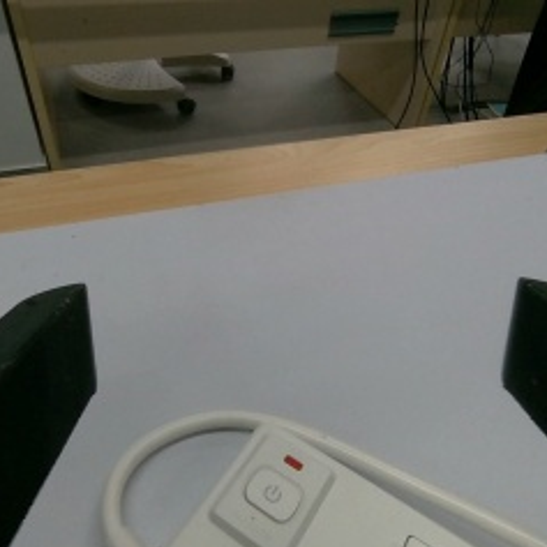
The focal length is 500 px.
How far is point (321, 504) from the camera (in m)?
0.169
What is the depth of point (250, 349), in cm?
24.6
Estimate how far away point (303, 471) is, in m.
0.175
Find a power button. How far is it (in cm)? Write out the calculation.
Position in the image: (273, 495)
Edges: (251, 480), (294, 508)
Size in pixels = √((294 - 251)² + (508 - 480)²) = 51 px
True size ≈ 1.7 cm
Distance = focal length × true size / size in pixels = 500 × 1.7 / 51 = 16.7 cm
